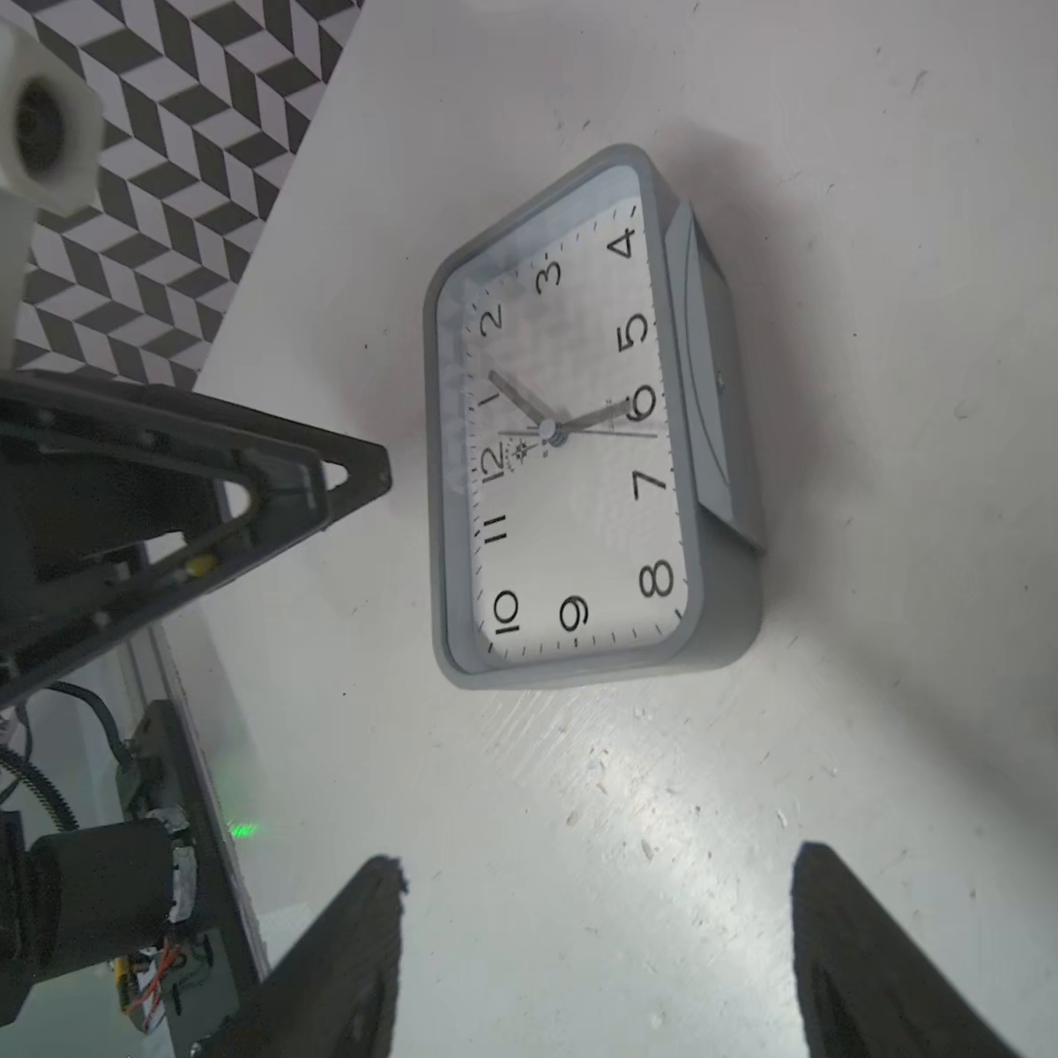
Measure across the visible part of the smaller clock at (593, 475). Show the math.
Actual size: about 14.9 cm
Opposite edges: (582, 165), (601, 679)
Apparent size = sqrt((601 - 582)^2 + (679 - 165)^2) = 514 px
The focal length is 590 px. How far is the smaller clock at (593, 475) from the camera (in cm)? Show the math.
Distance = focal length * actual size / apparent size = 590 * 14.9 / 514 = 17.1 cm
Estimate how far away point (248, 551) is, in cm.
13.9
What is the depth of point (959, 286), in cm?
15.9
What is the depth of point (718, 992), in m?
0.17
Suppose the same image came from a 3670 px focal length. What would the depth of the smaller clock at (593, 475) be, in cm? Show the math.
Distance = focal length * actual size / apparent size = 3670 * 14.9 / 514 = 106.4 cm
